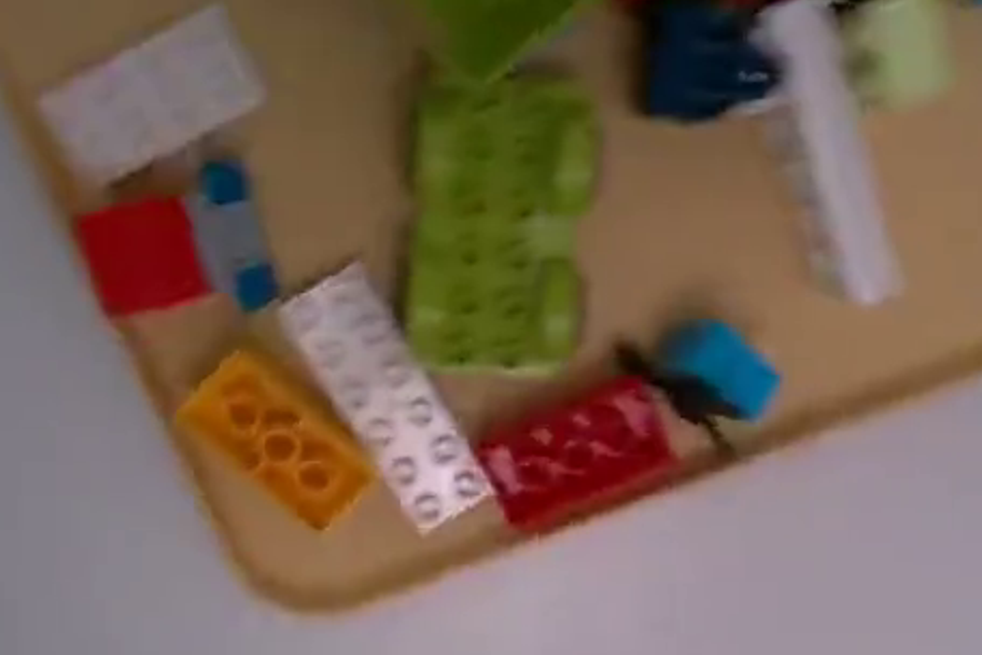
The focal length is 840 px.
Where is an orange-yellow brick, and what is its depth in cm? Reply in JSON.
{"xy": [242, 410], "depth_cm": 28.4}
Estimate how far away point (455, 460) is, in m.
0.305
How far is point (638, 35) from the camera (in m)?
0.283
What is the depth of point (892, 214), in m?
0.310
